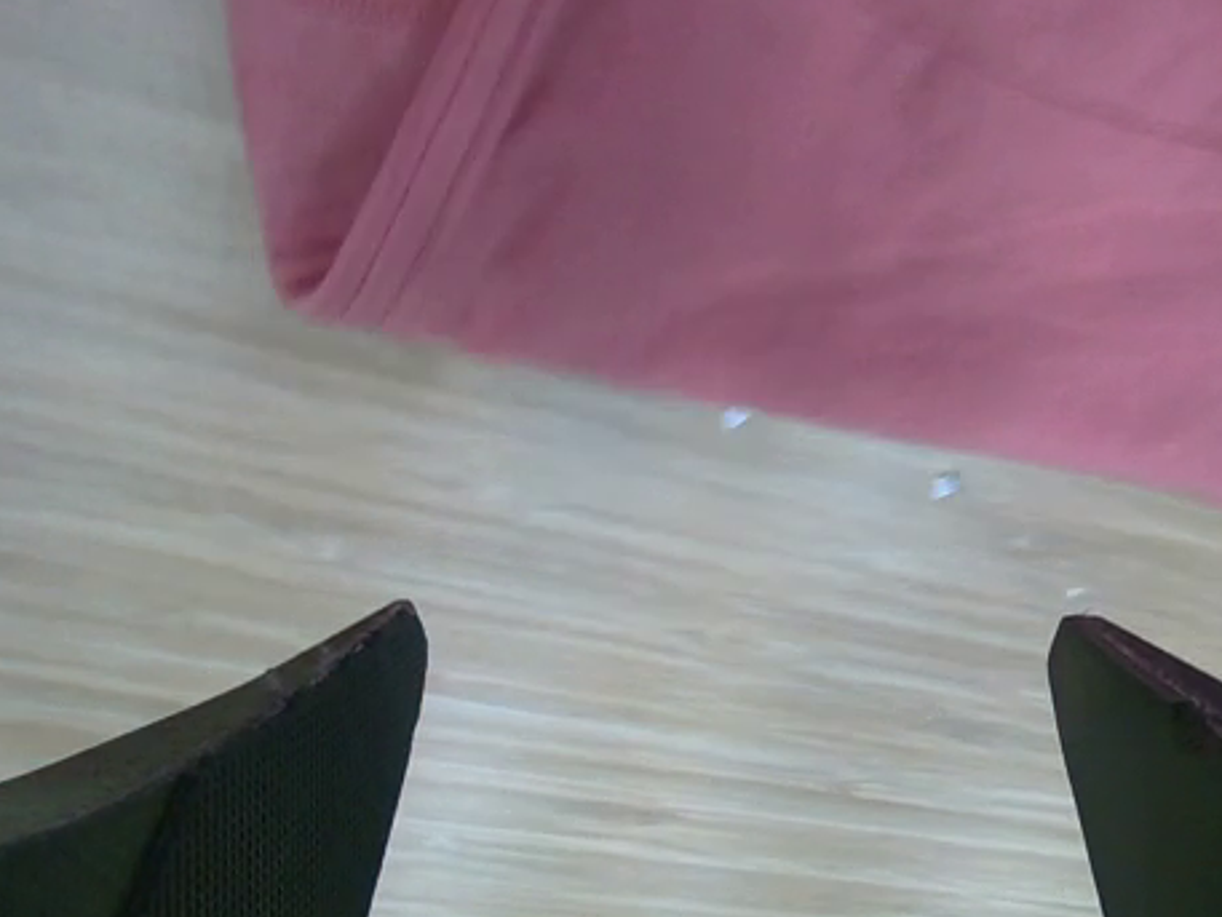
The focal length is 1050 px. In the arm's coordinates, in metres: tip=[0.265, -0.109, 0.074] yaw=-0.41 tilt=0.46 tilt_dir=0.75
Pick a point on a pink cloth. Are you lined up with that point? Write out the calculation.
Pink cloth: at (1191, 175)
Going straight down, the gripper lands at: (687, 461)
Offset right in the picture: about 0.094 m
Offset up in the picture: about 0.053 m
Picture right, in the arm's axes = (cos(yaw), sin(yaw)) = (cos(-0.41), sin(-0.41)) = (0.917, -0.399)
Picture up, in the arm's axes = (-sin(yaw), cos(yaw)) = (0.399, 0.917)
Move = offset right * picture right + offset up * picture up = 0.094 * (0.917, -0.399) + 0.053 * (0.399, 0.917) = (0.107, 0.011) m
Target = tip + move = (0.265, -0.109) + (0.107, 0.011) = (0.372, -0.098) m
Length of the move = sqrt(0.107^2 + 0.011^2) = 0.108 m
Lined up (within 0.02 m)? 0.108 >= 0.02, so no
